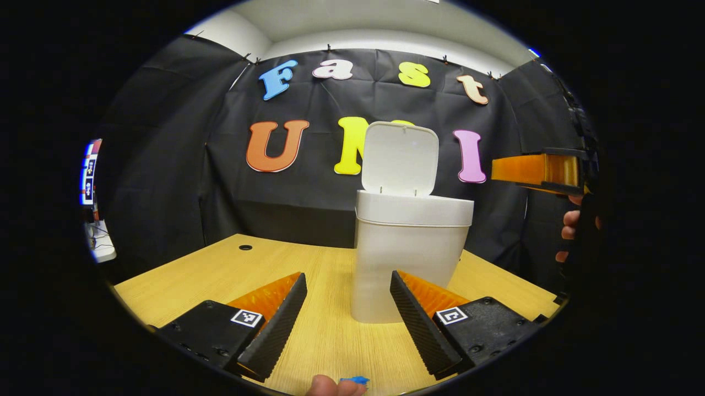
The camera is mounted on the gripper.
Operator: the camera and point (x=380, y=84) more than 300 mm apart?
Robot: Yes
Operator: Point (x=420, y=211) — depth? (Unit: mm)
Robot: Somewhere near 210 mm.
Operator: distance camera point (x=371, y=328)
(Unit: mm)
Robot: 242 mm or so.
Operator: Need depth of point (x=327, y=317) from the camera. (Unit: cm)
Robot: That's 27.0 cm.
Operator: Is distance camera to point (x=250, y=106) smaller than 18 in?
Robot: No
